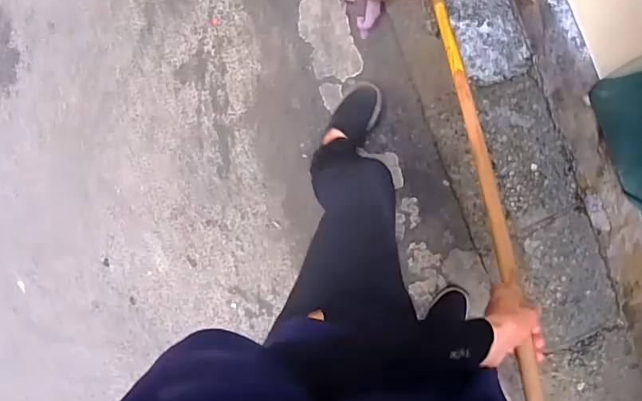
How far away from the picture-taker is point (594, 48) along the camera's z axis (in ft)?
3.31

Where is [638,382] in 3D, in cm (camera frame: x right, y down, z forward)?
(92.3, 57.0, 116.9)

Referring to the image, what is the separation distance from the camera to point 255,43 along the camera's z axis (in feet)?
4.29

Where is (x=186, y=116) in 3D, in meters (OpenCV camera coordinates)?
(-0.397, -0.239, 1.382)

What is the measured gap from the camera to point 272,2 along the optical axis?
1292 millimetres

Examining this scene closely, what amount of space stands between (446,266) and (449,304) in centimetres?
10.7

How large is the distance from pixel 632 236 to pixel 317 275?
35.82 inches

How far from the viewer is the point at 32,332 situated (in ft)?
5.54

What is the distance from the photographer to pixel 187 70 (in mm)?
1369

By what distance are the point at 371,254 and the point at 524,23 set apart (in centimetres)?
75.3

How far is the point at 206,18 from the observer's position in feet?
4.42

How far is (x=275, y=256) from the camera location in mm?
1363

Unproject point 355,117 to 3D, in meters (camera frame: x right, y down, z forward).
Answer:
(0.083, -0.201, 1.175)

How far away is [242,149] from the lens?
1.36 meters

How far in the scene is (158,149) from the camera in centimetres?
141.0
